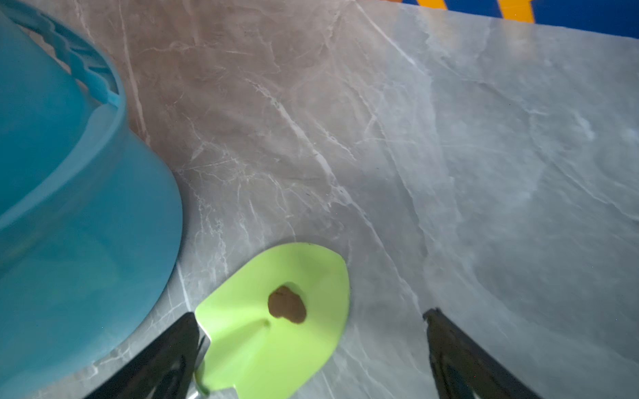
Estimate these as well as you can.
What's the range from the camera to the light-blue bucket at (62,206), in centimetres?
6.7 cm
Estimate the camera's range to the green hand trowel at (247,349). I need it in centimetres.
14.4 cm
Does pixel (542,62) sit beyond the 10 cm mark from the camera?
yep
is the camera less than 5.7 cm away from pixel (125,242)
nope
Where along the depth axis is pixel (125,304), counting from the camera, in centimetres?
12.6 cm
